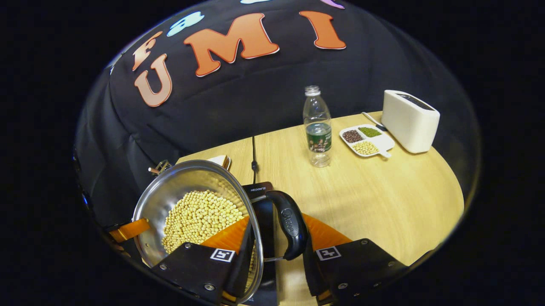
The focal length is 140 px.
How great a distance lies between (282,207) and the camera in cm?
12.0

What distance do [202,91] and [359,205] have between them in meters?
0.667

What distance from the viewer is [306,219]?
0.119 metres

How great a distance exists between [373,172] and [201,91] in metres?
0.671

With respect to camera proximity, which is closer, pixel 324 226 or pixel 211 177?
pixel 324 226

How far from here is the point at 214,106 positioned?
50.7 cm

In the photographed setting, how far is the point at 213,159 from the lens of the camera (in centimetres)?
42.5

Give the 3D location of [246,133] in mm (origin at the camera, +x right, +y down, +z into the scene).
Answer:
(-126, -123, 626)

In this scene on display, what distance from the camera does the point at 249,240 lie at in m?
0.090

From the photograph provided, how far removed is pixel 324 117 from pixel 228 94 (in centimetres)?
41.8

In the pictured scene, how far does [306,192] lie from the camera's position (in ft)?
0.961

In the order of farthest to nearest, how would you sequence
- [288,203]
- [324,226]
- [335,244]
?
[288,203]
[324,226]
[335,244]

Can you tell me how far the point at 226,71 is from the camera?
0.410m

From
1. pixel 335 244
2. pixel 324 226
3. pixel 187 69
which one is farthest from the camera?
pixel 187 69

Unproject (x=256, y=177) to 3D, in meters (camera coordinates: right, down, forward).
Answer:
(-0.045, 0.067, 0.372)

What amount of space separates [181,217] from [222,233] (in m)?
0.159

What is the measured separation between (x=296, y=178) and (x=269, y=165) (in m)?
0.100

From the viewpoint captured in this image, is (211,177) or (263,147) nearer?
(211,177)

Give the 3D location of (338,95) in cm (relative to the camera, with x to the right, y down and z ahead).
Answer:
(30.3, -32.0, 52.3)

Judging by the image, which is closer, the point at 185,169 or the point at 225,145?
the point at 185,169

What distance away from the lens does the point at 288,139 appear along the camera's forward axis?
1.593 ft

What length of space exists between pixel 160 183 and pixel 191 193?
0.072 m

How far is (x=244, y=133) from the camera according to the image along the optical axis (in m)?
0.625
